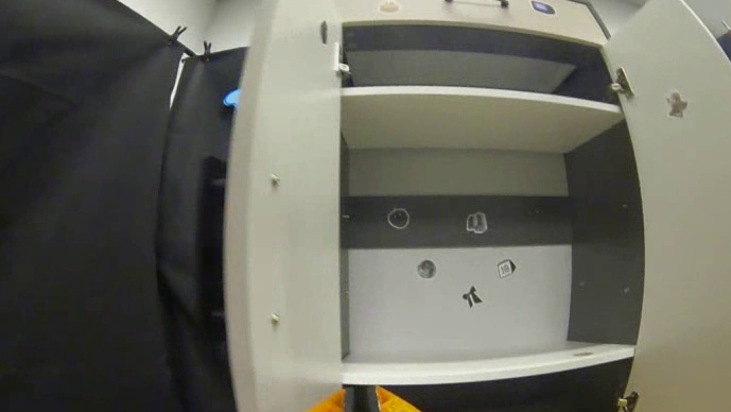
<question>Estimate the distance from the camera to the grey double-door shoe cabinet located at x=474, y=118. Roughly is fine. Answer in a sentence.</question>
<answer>The grey double-door shoe cabinet located at x=474, y=118 is at a depth of 50 centimetres.</answer>
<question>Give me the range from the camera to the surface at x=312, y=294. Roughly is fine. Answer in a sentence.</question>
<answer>In this image, the depth of the surface at x=312, y=294 is roughly 27 centimetres.</answer>
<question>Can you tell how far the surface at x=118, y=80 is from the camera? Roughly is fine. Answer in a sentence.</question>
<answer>The camera depth at the surface at x=118, y=80 is 66 centimetres.</answer>
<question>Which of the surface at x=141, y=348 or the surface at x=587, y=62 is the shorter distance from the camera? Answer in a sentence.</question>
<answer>Checking the surface at x=141, y=348 against the surface at x=587, y=62, the one with less depth is the surface at x=587, y=62.</answer>
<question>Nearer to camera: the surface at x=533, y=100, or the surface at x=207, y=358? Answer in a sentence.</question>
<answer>Of the two, the surface at x=533, y=100 and the surface at x=207, y=358, the one nearest the camera is the surface at x=533, y=100.</answer>
